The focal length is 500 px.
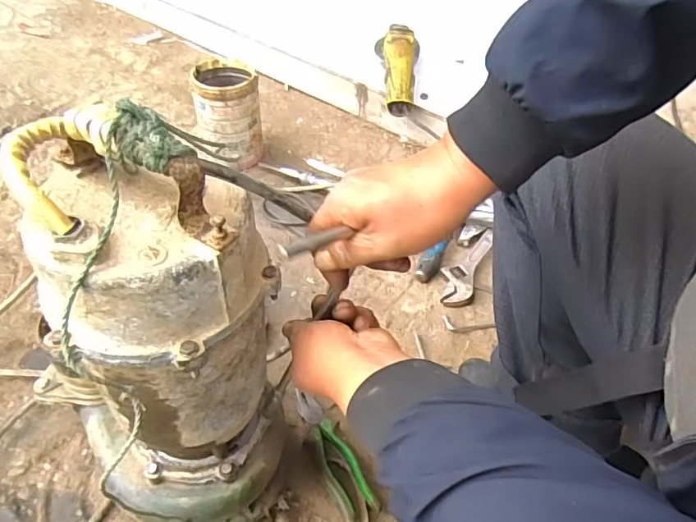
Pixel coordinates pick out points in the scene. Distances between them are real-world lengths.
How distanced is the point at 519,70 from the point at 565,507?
0.232 m

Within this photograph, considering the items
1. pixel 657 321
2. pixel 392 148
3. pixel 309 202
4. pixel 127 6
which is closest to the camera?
pixel 657 321

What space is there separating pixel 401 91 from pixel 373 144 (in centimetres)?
14.3

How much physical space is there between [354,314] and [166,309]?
0.159 metres

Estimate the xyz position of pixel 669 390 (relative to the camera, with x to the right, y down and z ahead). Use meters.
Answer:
(0.206, 0.083, 0.323)

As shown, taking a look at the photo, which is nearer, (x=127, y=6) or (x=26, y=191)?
(x=26, y=191)

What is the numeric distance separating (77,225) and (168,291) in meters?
0.068

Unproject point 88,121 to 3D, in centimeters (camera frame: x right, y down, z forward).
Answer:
(-16.0, -8.6, 31.1)

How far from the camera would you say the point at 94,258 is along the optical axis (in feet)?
0.973

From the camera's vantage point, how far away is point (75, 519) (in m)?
0.593

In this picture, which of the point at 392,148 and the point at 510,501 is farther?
the point at 392,148

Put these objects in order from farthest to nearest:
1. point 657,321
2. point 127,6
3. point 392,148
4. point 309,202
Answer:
point 127,6 > point 392,148 > point 309,202 > point 657,321

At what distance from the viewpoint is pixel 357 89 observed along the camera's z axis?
116.8 cm

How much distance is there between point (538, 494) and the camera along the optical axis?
235 mm

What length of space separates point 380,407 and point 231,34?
1269 mm

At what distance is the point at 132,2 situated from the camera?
60.84 inches

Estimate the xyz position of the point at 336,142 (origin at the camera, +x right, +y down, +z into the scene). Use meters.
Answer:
(-0.025, -0.268, 1.141)

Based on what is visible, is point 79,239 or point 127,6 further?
point 127,6

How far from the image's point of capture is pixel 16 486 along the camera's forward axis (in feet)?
2.028

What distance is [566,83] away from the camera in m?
0.288

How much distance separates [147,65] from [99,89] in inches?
6.27

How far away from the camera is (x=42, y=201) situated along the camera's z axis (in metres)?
0.294

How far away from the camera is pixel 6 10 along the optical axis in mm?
1598
